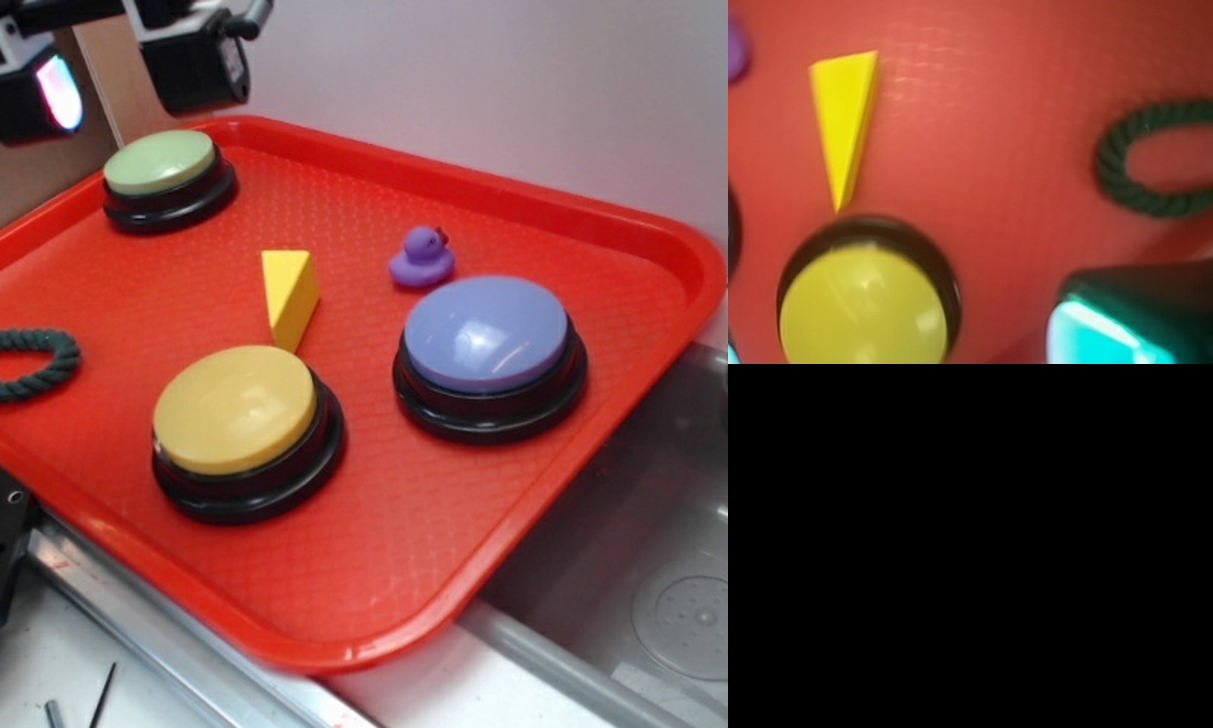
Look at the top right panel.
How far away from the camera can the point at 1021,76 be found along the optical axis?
20.6cm

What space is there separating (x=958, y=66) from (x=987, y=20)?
0.085ft

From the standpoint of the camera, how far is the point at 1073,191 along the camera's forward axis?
0.694ft

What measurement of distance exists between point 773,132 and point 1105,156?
15.7cm

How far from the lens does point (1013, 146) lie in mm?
207

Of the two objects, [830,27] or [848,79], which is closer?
[848,79]

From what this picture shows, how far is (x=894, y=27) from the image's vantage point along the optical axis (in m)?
0.199

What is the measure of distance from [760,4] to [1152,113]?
0.630 ft

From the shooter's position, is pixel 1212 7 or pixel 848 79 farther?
pixel 1212 7

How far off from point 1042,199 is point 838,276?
0.333ft

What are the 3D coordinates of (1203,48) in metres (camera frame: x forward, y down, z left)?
(0.215, -0.064, -0.112)

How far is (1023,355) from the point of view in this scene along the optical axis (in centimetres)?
21.1

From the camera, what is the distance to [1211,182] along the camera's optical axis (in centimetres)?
21.8

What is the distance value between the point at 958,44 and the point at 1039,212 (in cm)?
8.8

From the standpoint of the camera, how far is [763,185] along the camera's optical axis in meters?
0.196

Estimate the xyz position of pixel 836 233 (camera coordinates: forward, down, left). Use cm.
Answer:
(18.6, 2.3, 6.0)

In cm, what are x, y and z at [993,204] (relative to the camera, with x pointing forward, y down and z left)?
(20.8, 1.1, -1.1)

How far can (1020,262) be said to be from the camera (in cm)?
21.1

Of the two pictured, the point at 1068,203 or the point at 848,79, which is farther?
the point at 1068,203

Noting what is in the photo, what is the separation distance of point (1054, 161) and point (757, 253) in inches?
5.98

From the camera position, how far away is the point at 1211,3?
21.4 centimetres
